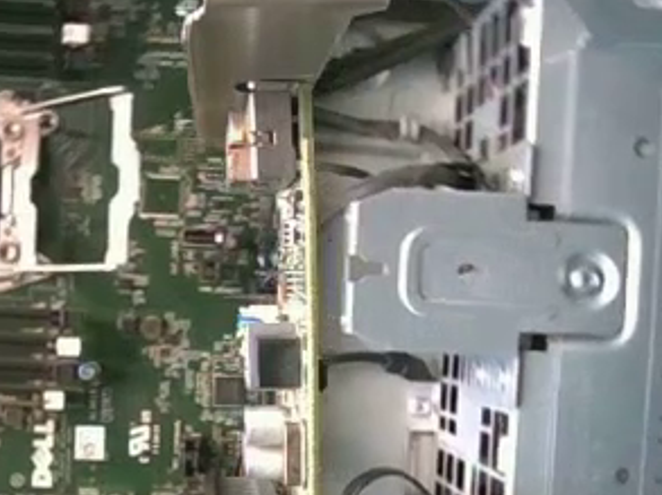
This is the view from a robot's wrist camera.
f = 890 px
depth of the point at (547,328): 27.7 cm
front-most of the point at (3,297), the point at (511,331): The point at (511,331)
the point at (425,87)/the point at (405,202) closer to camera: The point at (405,202)
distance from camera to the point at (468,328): 27.5 cm
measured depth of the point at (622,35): 27.5 cm
